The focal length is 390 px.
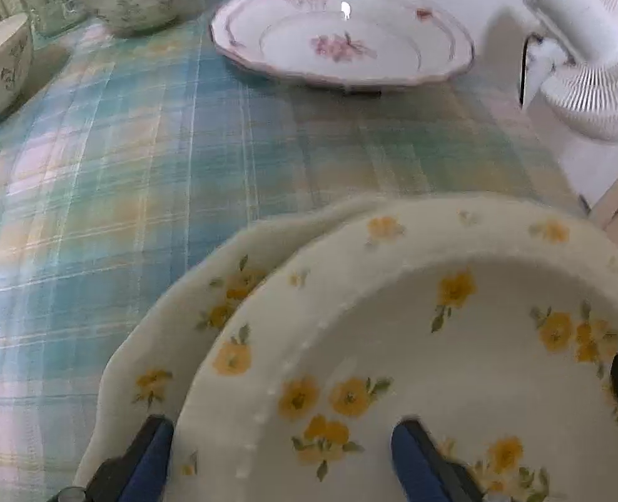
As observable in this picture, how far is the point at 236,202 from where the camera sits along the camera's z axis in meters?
0.185

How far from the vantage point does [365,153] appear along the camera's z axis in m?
0.203

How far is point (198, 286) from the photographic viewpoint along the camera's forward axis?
4.82 inches

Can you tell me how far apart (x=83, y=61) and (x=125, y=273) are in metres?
0.249

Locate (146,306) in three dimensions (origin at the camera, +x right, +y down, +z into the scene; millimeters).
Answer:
(-72, 23, 157)

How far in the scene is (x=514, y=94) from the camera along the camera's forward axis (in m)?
0.507

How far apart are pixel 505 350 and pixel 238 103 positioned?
200 millimetres

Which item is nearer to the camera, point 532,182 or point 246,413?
point 246,413

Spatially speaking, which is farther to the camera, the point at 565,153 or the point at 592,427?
the point at 565,153

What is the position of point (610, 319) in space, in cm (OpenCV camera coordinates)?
(11.0, 1.8, 10.7)

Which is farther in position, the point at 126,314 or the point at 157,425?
the point at 126,314

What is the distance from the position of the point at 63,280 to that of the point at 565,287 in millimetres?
217

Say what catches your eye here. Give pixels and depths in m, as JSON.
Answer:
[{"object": "tabletop", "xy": [57, 234], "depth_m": 0.178}]

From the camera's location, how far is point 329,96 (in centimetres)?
23.0

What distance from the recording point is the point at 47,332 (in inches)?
5.89

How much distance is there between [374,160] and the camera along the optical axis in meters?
0.201

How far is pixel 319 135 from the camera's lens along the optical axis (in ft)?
0.690

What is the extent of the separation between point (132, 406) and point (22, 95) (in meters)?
0.327
